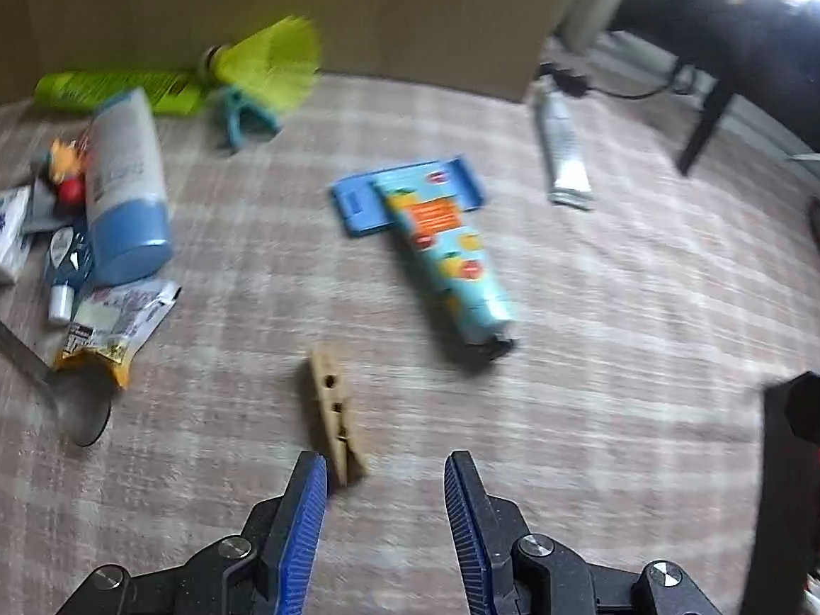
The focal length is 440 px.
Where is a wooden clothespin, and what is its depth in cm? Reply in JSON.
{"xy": [335, 415], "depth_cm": 18.3}
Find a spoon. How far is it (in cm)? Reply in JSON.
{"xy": [83, 407], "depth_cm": 17.8}
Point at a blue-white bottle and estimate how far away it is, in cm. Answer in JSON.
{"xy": [124, 195], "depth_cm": 18.3}
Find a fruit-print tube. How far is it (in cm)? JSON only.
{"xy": [443, 252], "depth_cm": 20.7}
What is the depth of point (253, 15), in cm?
20.7
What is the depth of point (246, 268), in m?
0.21
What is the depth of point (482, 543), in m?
0.08
